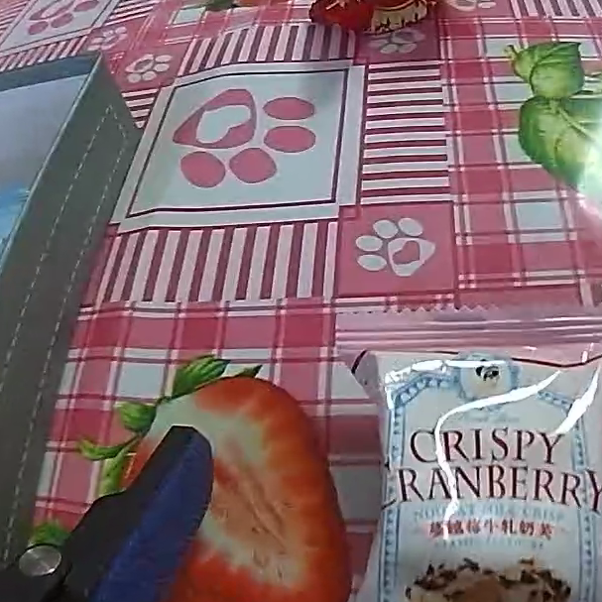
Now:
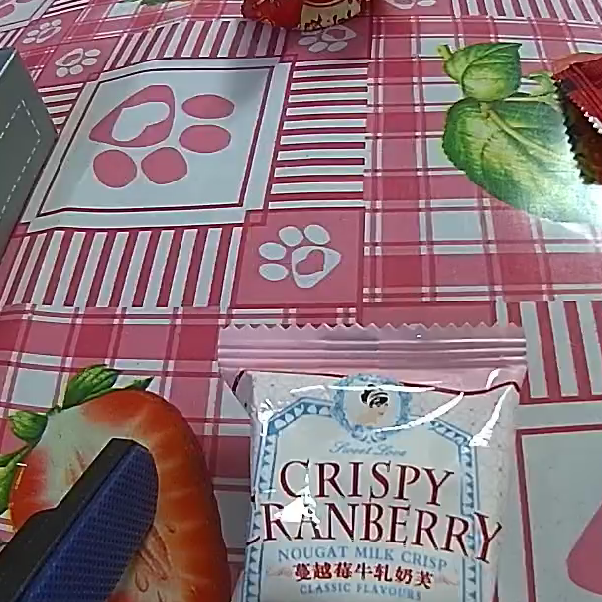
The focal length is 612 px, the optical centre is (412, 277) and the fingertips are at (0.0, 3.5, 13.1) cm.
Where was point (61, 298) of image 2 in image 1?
[162, 293]
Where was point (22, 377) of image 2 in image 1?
[127, 371]
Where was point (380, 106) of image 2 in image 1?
[456, 105]
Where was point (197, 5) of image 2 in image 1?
[264, 10]
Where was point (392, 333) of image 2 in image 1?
[495, 314]
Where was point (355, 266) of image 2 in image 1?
[449, 255]
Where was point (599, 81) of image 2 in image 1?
out of view
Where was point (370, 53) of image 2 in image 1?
[440, 54]
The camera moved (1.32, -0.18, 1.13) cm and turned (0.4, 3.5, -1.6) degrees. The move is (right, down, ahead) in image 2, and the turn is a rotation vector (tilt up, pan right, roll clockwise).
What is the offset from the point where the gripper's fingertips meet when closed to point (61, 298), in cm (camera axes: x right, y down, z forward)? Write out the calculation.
Same point in image 1: (162, 293)
Lens distortion: too large to triangulate
Depth ≈ 13.5 cm
Right of the camera ≈ -8.8 cm
Down from the camera ≈ 0.5 cm
Offset = (right, down, depth) - fingertips = (-8.8, 0.5, 13.5) - (0.0, 3.5, 13.1) = (-8.8, -3.0, 0.4) cm
Would closing now pinch that exact spot? no
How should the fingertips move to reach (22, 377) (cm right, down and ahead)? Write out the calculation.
Same point in image 1: (127, 371)
Lens distortion: too large to triangulate
Depth ≈ 12.2 cm
Right of the camera ≈ -9.2 cm
Down from the camera ≈ 2.4 cm
Offset = (right, down, depth) - fingertips = (-9.2, 2.4, 12.2) - (0.0, 3.5, 13.1) = (-9.2, -1.1, -0.9) cm
Would closing now pinch that exact spot? no
